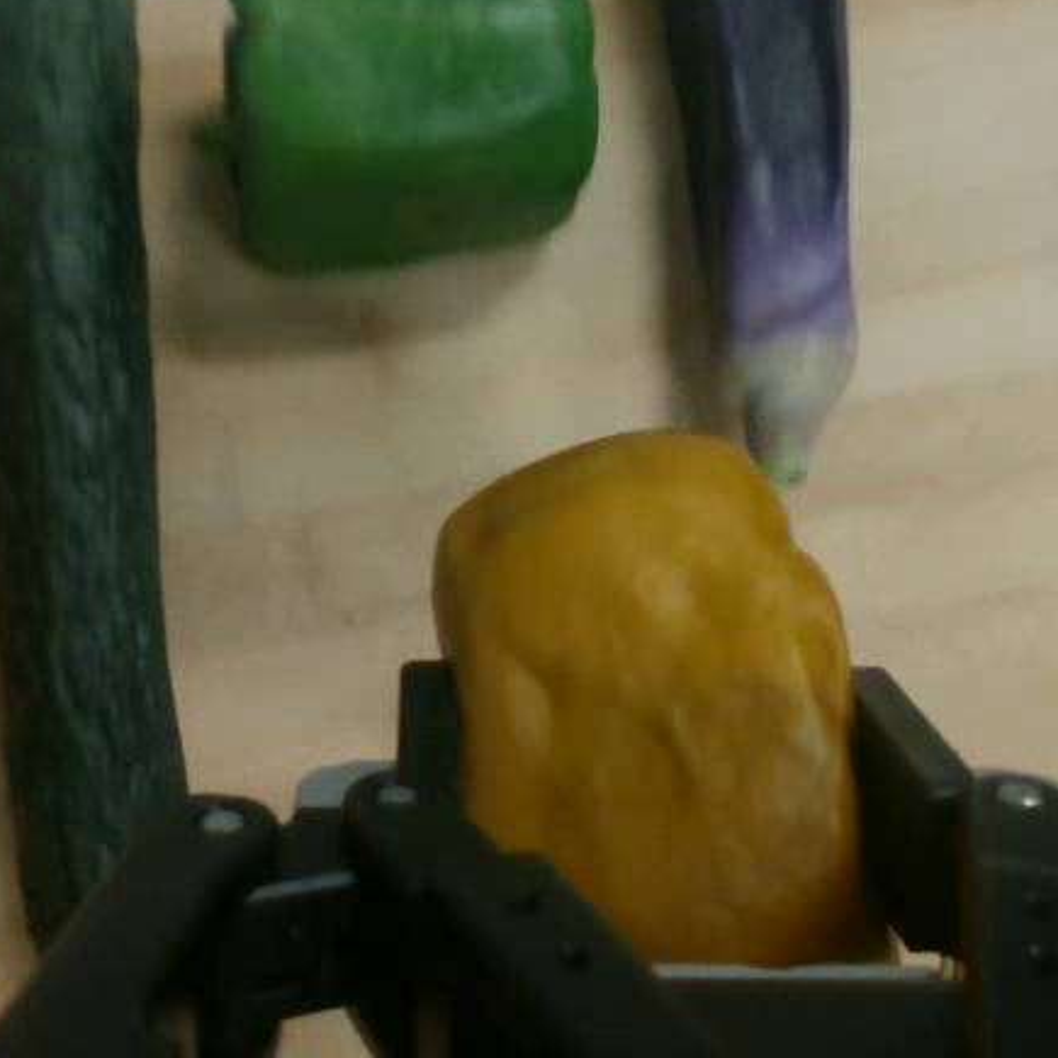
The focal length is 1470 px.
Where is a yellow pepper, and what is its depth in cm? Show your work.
Location: (638, 631)
Edge pixels: (464, 739), (851, 680)
Size in pixels = √((851 − 464)² + (739 − 680)²) = 391 px
True size ≈ 4.2 cm
Depth = focal length × true size ÷ size in pixels = 1470 × 4.2 ÷ 391 = 15.8 cm
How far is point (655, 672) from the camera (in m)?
0.155
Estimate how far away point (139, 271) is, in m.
0.309
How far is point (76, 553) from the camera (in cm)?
28.5
